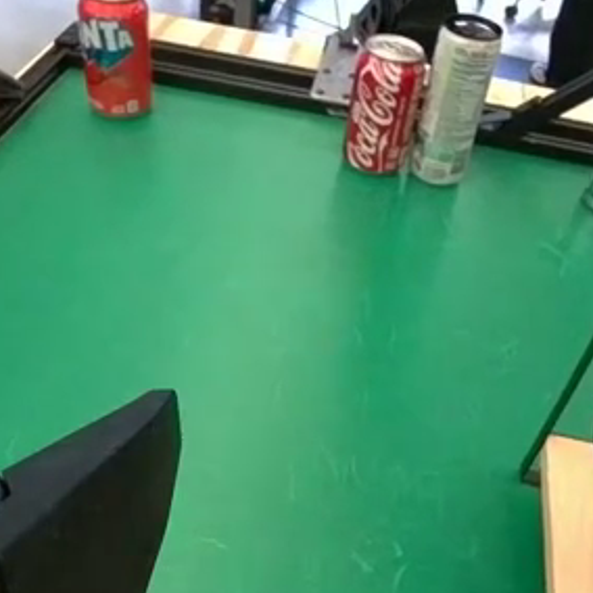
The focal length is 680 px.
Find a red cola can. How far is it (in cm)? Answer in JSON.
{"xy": [393, 67], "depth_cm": 60.7}
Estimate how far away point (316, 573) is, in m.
0.38
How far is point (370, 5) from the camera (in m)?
0.71
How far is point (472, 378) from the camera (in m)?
0.50
